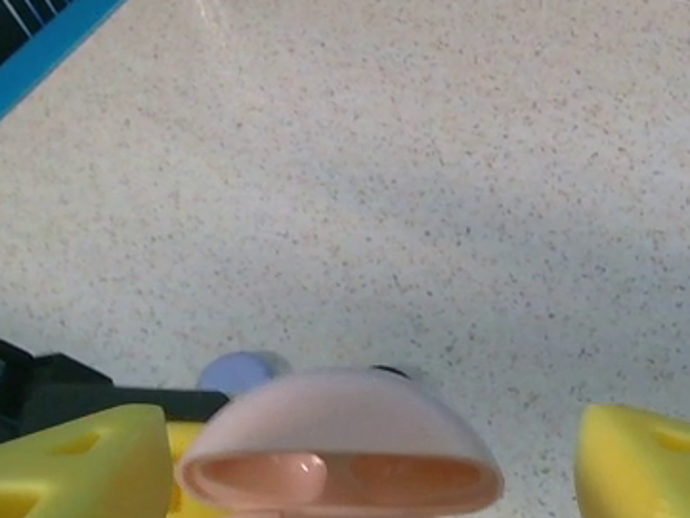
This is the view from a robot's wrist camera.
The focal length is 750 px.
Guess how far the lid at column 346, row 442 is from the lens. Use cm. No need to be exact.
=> 10cm or so.
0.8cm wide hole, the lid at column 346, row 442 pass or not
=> no
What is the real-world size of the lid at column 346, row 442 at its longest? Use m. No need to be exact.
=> Looks like 0.04m.
